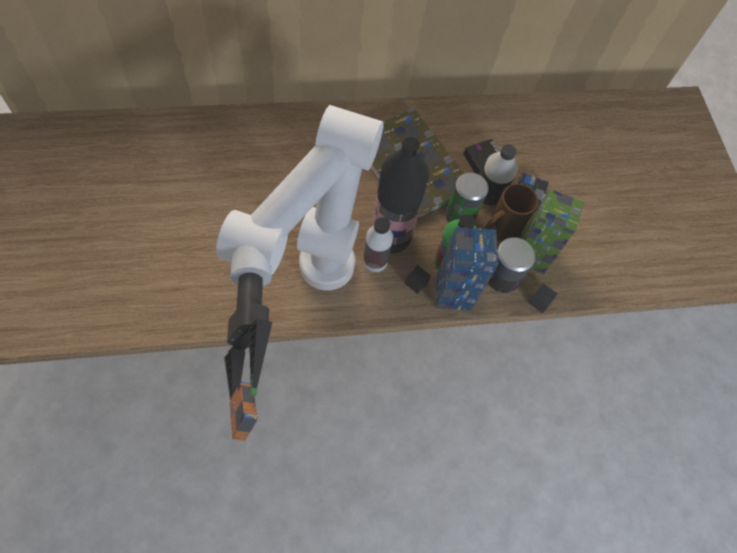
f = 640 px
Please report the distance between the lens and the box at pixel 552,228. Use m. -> 1.20
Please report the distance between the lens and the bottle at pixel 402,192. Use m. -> 1.13
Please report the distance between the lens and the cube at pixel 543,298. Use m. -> 1.28
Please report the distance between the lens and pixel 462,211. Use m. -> 1.31
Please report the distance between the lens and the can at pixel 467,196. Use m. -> 1.27
